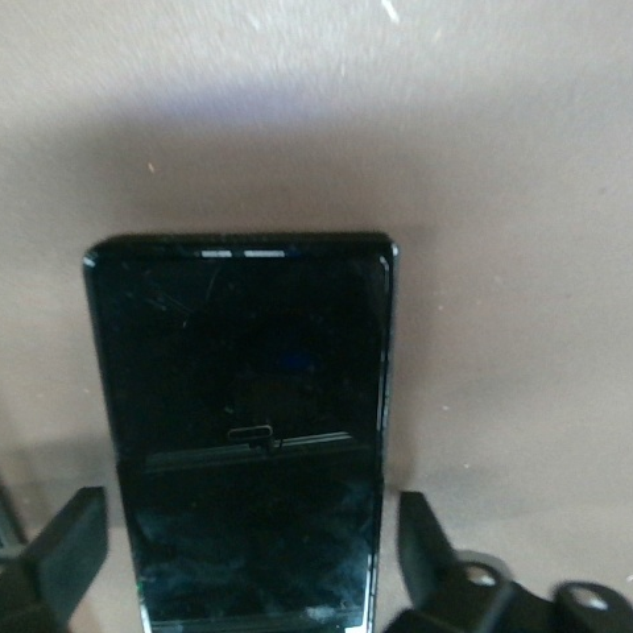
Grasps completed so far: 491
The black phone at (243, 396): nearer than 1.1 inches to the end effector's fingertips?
No
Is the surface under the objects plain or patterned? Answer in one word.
Plain
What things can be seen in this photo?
A black phone and black gripper fingers
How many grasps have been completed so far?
491 grasps have been completed so far.
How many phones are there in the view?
There is one phone.
